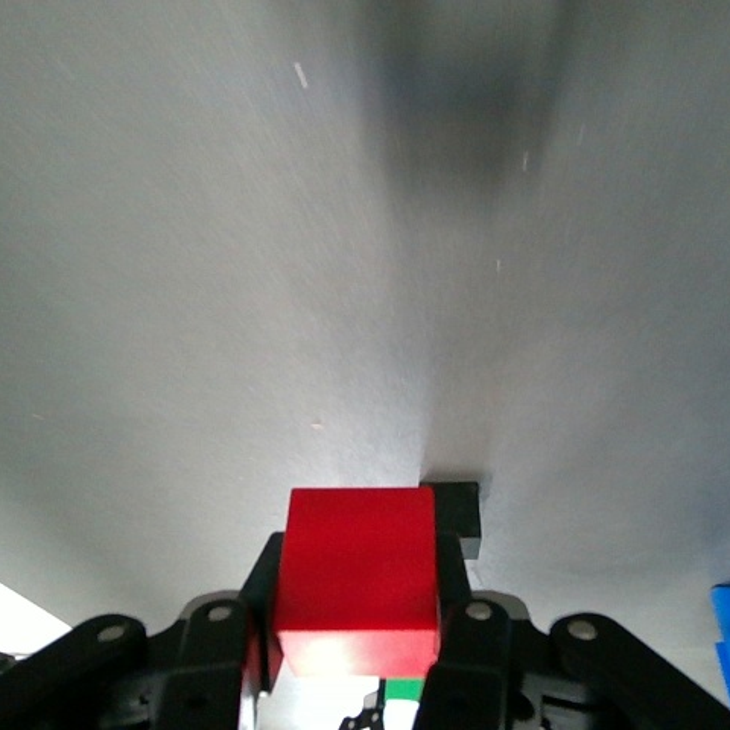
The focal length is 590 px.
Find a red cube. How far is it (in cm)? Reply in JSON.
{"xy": [358, 609], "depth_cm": 12.4}
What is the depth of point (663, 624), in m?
0.579
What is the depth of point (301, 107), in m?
0.162
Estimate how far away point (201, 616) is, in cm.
11.6
